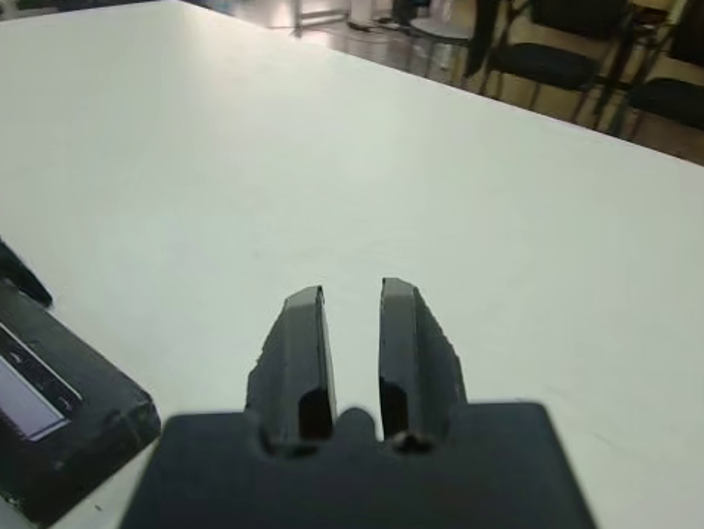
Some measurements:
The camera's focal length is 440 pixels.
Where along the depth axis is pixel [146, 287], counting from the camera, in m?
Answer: 0.262 m
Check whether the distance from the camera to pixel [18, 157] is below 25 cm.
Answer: Nope
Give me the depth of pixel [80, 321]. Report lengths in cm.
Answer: 23.6 cm
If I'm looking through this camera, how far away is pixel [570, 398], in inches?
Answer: 8.7 in
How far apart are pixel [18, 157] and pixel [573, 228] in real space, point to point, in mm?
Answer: 465 mm
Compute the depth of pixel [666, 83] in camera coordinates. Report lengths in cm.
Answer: 237.4 cm
